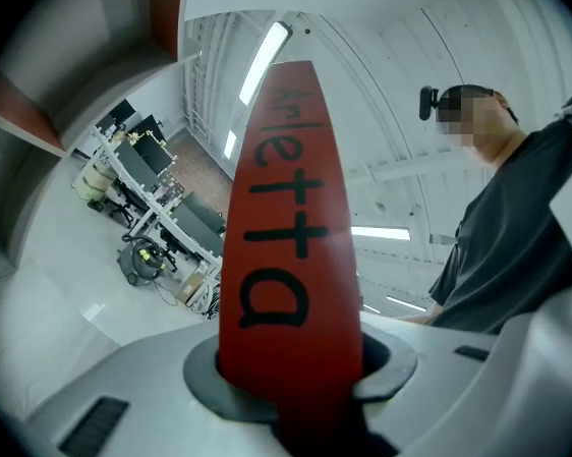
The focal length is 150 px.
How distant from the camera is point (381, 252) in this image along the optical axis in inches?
124.80

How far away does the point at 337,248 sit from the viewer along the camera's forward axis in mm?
60

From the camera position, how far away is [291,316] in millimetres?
55

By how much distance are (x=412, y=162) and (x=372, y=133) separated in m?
0.596

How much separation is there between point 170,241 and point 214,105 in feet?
9.887

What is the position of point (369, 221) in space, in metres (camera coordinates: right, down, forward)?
(1.598, -0.144, 2.675)

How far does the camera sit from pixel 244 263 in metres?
0.063

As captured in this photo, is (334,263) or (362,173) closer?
(334,263)

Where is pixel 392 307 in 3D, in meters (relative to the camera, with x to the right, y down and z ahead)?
(3.443, 2.610, 3.981)

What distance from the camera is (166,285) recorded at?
1.837 metres

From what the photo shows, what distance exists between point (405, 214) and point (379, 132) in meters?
1.318

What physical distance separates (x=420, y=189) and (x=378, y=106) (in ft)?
3.848

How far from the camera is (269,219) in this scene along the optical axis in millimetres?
67

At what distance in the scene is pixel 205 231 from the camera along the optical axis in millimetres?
1928

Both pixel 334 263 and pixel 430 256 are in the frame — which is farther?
pixel 430 256

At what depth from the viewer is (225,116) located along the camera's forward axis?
2.907 metres

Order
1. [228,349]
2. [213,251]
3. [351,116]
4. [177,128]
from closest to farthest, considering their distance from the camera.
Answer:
1. [228,349]
2. [351,116]
3. [213,251]
4. [177,128]

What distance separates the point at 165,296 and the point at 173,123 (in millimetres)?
4705

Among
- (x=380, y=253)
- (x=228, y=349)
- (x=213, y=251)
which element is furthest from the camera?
(x=380, y=253)

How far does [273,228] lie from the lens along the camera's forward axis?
0.216 feet

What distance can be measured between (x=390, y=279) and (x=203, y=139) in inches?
278.32

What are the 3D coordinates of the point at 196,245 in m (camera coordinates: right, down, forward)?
(-1.144, 0.215, 1.838)

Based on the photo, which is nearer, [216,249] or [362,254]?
[216,249]
